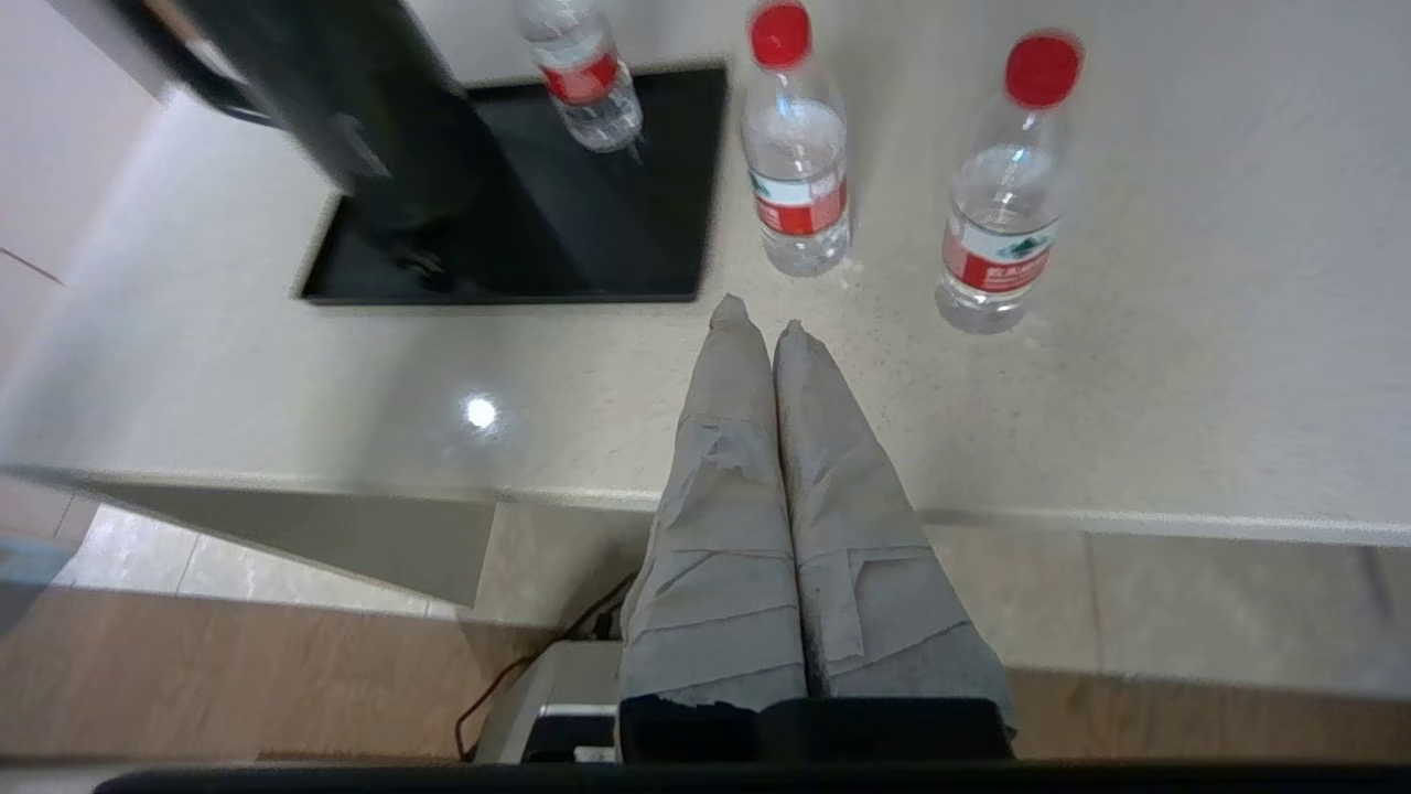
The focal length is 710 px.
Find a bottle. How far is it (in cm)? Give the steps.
Pixel: (1006, 200)
Endpoints: (957, 171), (1059, 189)
Apparent size = √((1059 − 957)² + (189 − 171)²) = 104 px
Physical size ≈ 4.9 cm
Depth = focal length × physical size / apparent size = 710 × 4.9 / 104 = 33.5 cm
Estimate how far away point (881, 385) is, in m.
0.46
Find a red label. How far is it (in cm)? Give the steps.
Pixel: (580, 84)
Endpoints: (550, 89), (616, 72)
Apparent size = √((616 − 550)² + (89 − 72)²) = 68 px
Physical size ≈ 5.3 cm
Depth = focal length × physical size / apparent size = 710 × 5.3 / 68 = 55.3 cm
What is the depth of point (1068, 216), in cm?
49.2
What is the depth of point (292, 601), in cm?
139.3
